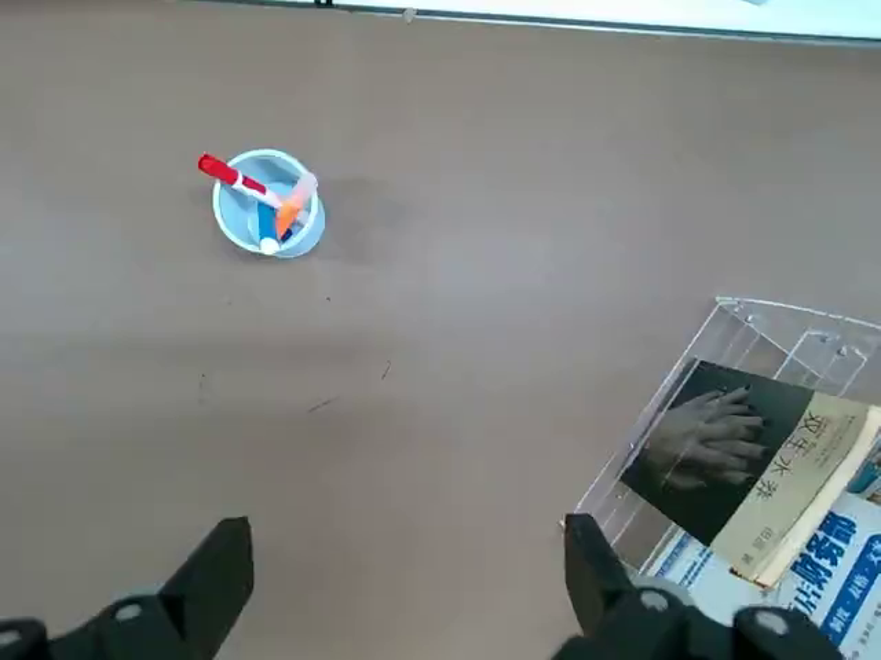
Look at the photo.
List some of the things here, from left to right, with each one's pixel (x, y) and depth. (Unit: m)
red marker: [211, 165], 0.434 m
light blue cup: [236, 213], 0.493 m
blue marker: [269, 244], 0.448 m
orange marker: [287, 215], 0.483 m
book: [748, 465], 0.464 m
clear plastic organizer: [829, 354], 0.506 m
book: [836, 580], 0.391 m

